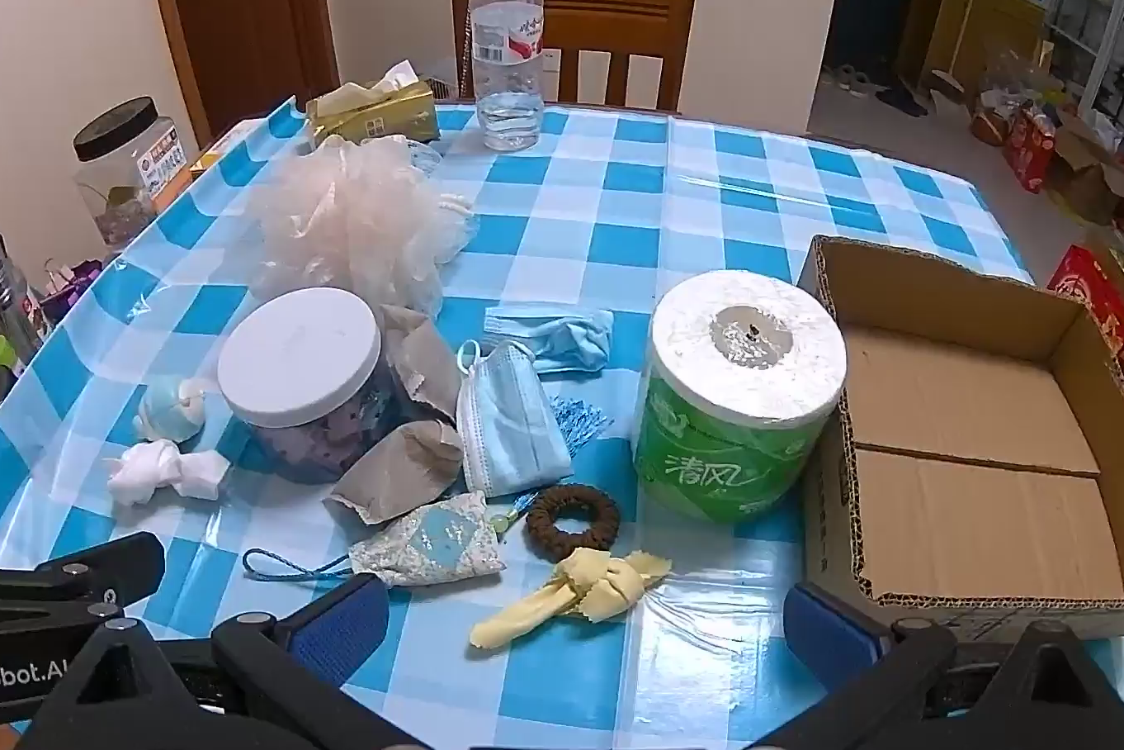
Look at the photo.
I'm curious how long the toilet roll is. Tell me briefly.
Somewhere around 0.131 metres.
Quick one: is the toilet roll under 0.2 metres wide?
Yep.
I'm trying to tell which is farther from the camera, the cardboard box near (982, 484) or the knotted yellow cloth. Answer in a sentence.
The cardboard box is further.
